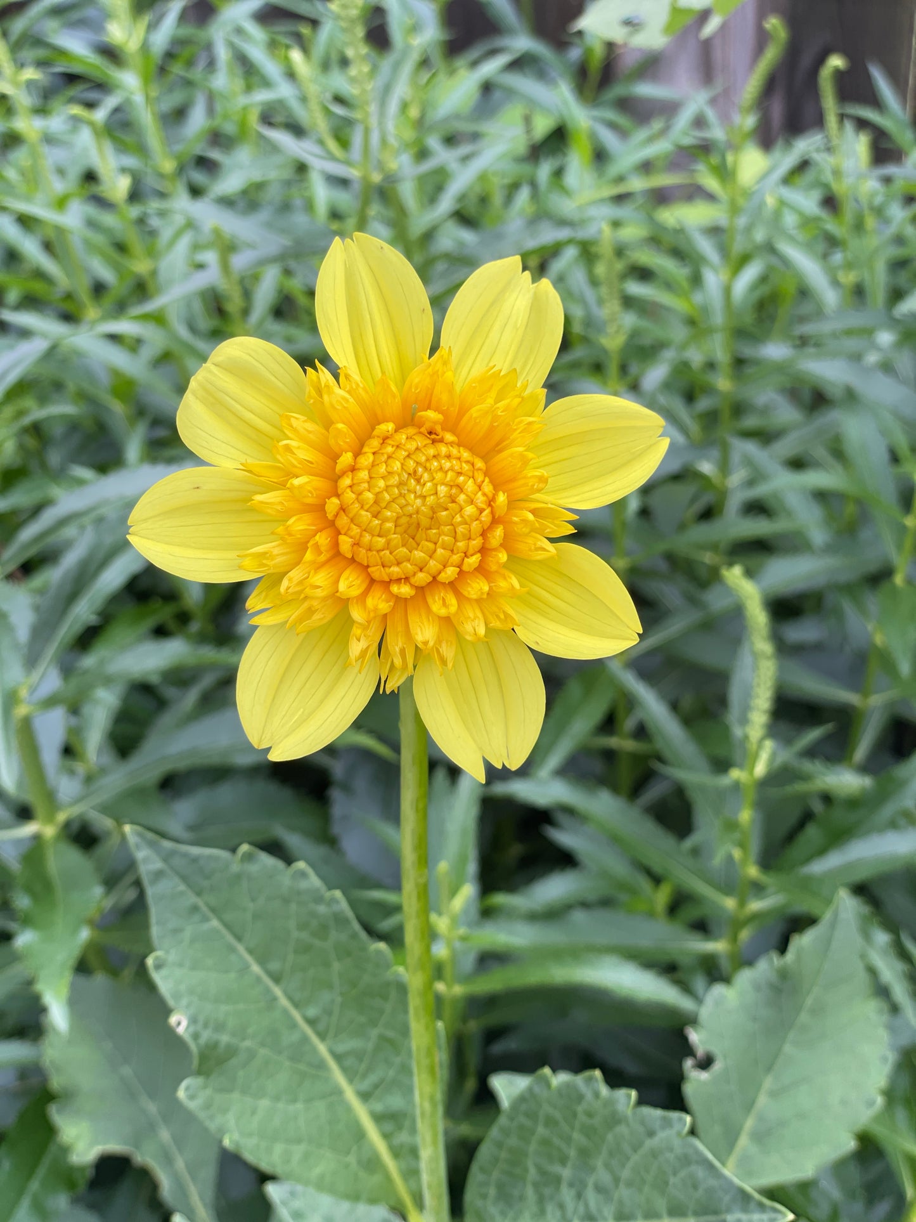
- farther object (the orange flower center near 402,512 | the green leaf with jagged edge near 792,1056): green leaf with jagged edge
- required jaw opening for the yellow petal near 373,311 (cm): 1.9
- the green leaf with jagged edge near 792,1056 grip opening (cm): 4.3
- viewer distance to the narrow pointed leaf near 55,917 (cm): 30.3
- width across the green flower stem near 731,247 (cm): 0.5
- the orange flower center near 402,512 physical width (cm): 5.5
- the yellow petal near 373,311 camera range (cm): 20.2
